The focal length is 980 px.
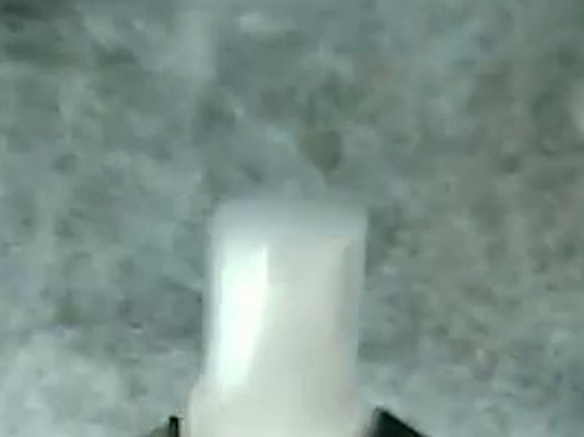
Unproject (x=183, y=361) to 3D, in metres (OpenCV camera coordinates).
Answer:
(-0.016, 0.021, 0.145)

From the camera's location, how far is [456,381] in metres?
0.146

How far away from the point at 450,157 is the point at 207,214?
0.114 ft

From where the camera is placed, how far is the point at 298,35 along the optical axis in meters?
0.132

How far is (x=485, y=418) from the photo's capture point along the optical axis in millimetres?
148

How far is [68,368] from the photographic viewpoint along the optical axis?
5.73 inches

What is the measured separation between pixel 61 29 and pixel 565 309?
0.081 m

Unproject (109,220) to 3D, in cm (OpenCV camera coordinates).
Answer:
(-2.6, 0.0, 13.9)

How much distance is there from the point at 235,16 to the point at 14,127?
3.4 cm

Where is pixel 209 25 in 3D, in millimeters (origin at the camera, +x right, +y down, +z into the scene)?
(-11, -25, 132)

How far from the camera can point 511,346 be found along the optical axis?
0.145m

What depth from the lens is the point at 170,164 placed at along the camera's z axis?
13.7 centimetres

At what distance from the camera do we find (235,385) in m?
0.119

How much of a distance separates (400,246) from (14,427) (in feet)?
0.214

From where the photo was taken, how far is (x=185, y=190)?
5.43 inches

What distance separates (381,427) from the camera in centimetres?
12.8

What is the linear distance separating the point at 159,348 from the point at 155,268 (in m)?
0.013

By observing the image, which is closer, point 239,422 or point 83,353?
point 239,422

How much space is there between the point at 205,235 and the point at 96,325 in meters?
0.021

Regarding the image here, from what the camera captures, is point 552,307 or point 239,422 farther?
point 552,307
